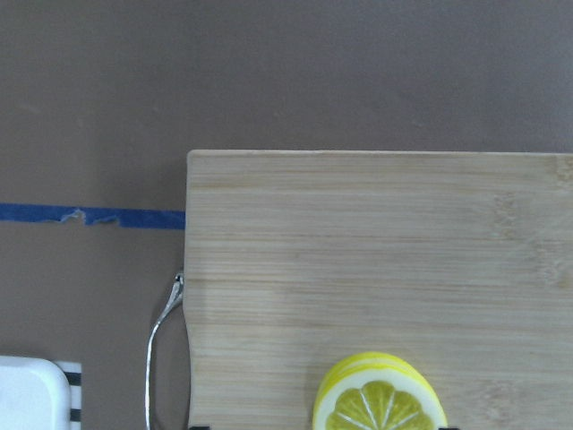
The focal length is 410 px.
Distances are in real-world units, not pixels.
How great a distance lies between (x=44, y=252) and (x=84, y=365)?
0.067 m

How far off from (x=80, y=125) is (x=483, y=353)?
24.6 cm

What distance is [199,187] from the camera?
8.44 inches

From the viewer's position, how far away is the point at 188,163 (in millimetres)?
214

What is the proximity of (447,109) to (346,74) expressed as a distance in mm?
58

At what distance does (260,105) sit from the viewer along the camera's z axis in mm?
227

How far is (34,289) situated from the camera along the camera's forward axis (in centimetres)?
23.3

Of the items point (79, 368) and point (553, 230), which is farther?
point (79, 368)

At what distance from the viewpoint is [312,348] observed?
0.695ft

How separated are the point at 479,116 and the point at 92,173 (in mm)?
214

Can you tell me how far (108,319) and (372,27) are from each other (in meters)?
0.215

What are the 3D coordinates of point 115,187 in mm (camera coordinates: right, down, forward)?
(-96, -14, 230)

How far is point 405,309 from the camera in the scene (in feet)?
0.691

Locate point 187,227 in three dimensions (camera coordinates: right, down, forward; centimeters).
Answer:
(-5.2, 0.7, 21.4)

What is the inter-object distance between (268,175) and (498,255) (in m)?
0.123

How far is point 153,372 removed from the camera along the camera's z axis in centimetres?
22.9

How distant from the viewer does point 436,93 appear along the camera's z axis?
222 mm

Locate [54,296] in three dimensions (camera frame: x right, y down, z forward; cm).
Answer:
(-13.1, 4.6, 23.2)

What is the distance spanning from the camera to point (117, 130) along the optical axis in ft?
0.753
